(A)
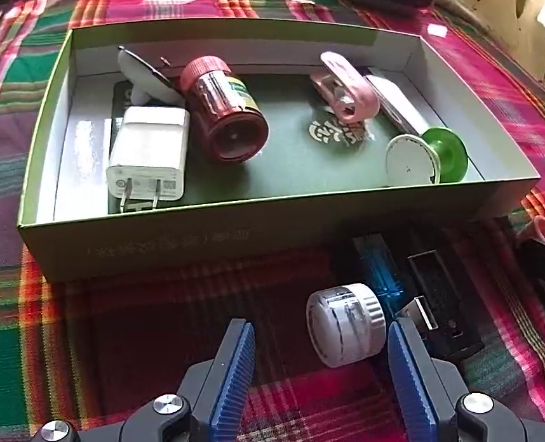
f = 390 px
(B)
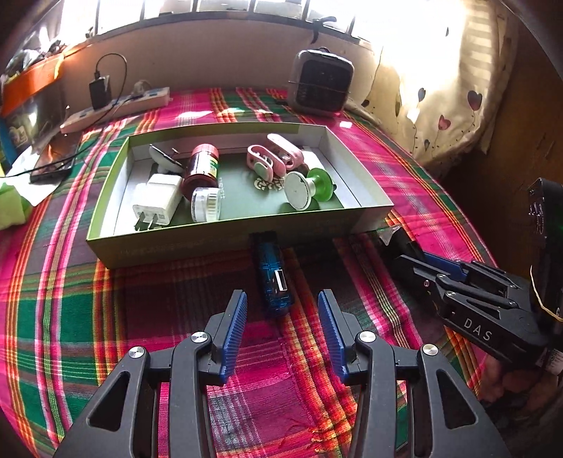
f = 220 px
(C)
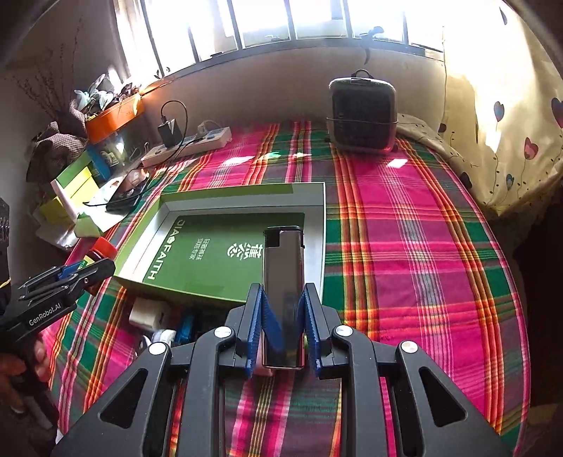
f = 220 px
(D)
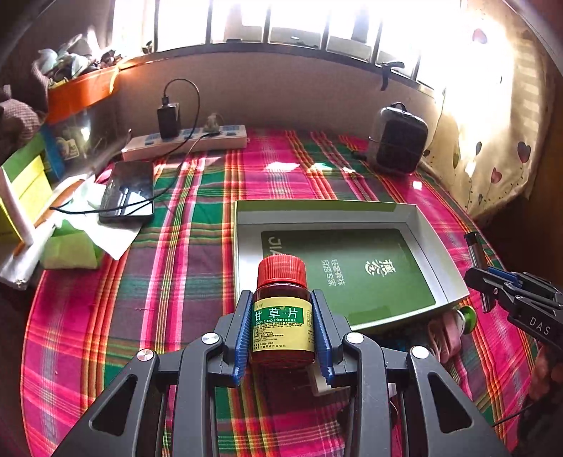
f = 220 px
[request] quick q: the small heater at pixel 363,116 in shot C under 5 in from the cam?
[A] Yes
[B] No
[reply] B
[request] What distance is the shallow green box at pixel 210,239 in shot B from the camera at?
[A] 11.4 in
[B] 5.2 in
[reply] B
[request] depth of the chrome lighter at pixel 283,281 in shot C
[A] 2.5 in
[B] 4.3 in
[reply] B
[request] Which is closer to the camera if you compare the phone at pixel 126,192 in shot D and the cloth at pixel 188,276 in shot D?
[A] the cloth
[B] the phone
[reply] A
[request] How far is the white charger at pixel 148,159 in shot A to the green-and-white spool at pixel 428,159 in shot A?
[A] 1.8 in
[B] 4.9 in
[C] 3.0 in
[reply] B
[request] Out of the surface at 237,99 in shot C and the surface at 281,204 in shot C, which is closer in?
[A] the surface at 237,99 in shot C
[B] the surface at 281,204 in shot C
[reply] B
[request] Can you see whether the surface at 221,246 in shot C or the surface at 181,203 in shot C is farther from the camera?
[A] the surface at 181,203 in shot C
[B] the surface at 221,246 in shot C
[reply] A
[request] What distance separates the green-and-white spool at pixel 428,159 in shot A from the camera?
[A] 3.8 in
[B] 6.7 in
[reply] B
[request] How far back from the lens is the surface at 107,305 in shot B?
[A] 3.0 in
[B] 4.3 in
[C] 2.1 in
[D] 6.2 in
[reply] B
